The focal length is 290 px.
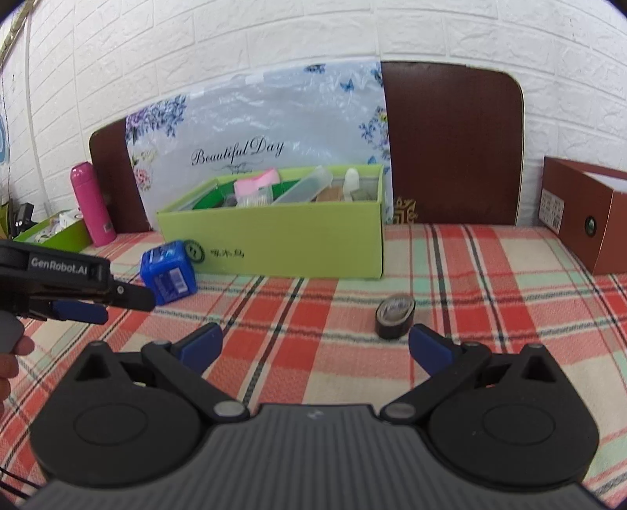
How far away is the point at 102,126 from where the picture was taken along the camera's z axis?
1.604 feet

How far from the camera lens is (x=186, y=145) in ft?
1.47

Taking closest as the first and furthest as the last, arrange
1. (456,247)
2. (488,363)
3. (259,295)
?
1. (488,363)
2. (259,295)
3. (456,247)

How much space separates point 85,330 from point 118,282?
0.22 metres

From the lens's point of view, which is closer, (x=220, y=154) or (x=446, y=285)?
(x=446, y=285)

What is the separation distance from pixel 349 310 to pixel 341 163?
0.23 meters

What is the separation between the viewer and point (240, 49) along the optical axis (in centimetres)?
37.5

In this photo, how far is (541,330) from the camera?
0.20m

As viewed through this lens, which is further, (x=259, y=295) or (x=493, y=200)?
(x=493, y=200)

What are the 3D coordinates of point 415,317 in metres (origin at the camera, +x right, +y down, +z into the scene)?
(0.094, 0.058, 0.257)

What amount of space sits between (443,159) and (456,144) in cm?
3.0

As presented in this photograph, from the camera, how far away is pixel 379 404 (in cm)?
18.4

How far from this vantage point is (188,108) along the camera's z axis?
416mm

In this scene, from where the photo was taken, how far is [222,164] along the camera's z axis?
45.4 centimetres

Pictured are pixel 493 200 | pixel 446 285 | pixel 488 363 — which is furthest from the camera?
pixel 493 200

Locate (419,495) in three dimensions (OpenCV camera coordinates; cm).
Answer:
(1.7, 3.9, 3.3)

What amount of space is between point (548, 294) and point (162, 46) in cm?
70.3

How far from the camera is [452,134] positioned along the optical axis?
1.165 ft

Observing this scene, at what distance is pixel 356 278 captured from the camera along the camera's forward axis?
12.38 inches

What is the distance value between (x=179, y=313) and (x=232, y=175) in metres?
0.26

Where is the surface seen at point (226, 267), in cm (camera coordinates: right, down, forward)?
(-11.0, 1.5, 35.0)

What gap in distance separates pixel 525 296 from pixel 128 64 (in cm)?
76.0

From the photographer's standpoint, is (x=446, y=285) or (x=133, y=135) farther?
(x=133, y=135)
